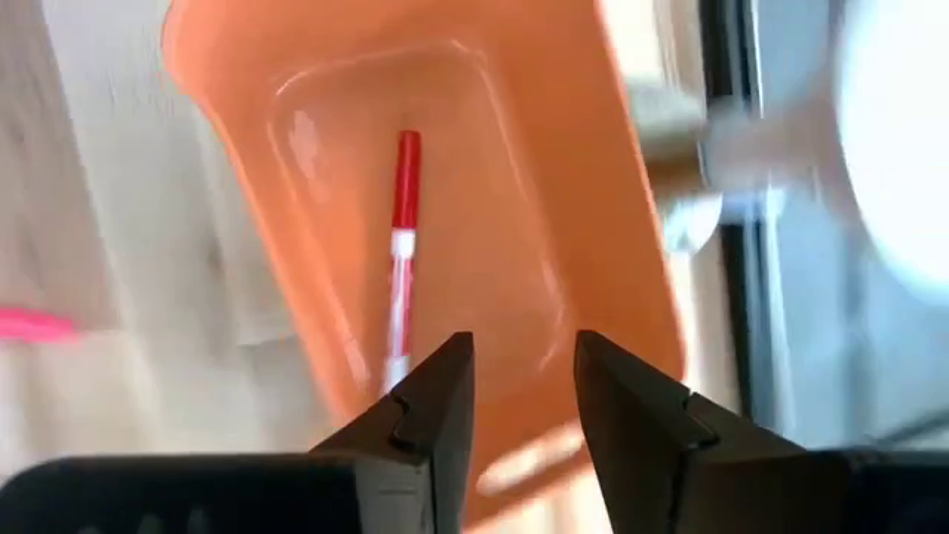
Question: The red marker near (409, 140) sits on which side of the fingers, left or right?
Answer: left

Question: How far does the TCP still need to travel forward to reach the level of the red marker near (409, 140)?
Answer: about 13.3 cm

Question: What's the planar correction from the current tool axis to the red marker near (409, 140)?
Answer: left: 4.5 cm, up: 3.3 cm

